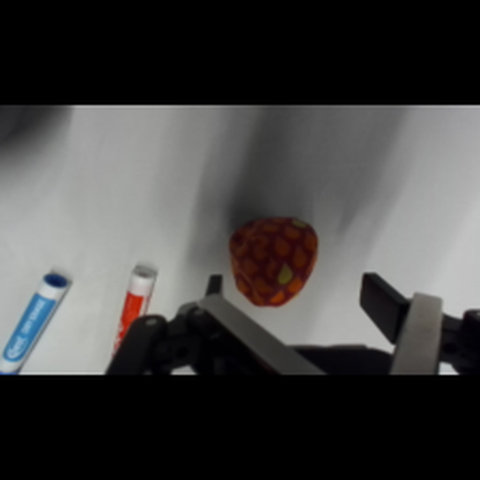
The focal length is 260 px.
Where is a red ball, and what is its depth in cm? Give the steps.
Pixel: (275, 260)
Endpoints: (274, 217), (274, 305)
Size in the image = 305 - 217 = 88 px
Actual size ~ 5.6 cm
Depth = focal length * actual size / size in the image = 260 * 5.6 / 88 = 16.5 cm
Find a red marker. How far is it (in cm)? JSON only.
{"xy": [136, 301], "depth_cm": 20.0}
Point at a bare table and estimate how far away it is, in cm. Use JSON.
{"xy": [129, 172], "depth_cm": 18.8}
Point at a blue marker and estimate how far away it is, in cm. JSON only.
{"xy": [35, 322], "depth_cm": 19.9}
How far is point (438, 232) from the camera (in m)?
0.218
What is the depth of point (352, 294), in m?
0.228
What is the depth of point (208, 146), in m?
0.187
